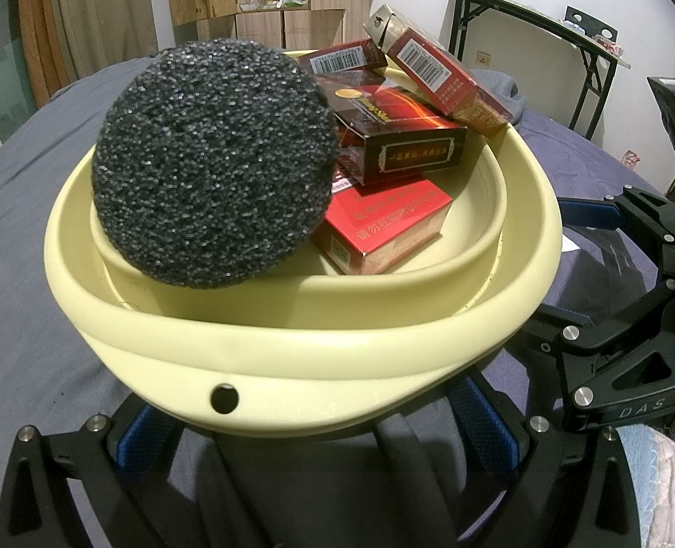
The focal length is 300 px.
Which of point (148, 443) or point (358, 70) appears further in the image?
point (358, 70)

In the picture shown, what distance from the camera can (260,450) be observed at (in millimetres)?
82

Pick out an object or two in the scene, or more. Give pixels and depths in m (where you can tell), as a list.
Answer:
- pale yellow basin [272, 339]: 0.056 m
- folding table [539, 20]
- black round sponge [214, 160]

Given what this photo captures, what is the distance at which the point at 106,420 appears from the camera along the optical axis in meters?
0.06

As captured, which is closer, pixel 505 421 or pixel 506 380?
pixel 505 421

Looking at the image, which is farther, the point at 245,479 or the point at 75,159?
the point at 75,159

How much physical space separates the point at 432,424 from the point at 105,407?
0.411 feet

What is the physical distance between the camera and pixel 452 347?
6.1cm

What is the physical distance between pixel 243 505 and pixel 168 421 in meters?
0.04

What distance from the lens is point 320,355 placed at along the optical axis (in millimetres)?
57

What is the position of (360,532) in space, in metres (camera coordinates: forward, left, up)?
(0.068, -0.009, -0.082)

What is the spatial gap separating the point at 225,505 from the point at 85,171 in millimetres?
172

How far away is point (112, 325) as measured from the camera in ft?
0.18

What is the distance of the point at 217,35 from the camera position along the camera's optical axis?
4.184 feet

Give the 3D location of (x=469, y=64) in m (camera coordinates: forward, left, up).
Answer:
(1.525, -0.946, 1.445)

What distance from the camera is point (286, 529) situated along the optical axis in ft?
0.22

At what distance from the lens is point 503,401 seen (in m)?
0.08

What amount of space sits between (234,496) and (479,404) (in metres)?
0.08
